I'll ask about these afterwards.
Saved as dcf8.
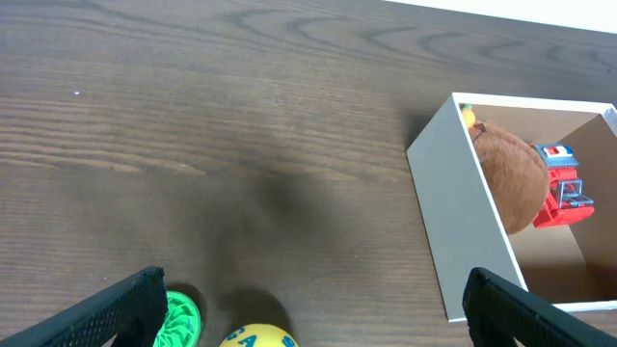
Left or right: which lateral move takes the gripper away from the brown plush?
left
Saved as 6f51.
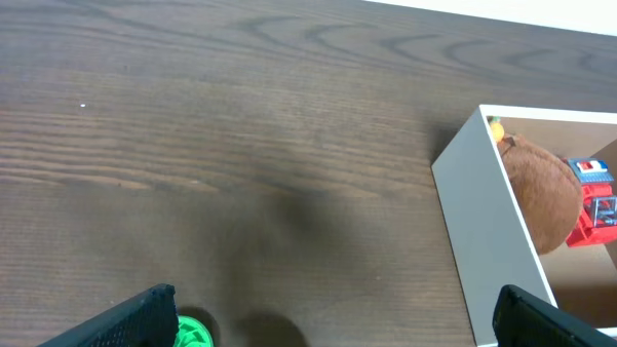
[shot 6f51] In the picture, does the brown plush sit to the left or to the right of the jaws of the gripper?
right
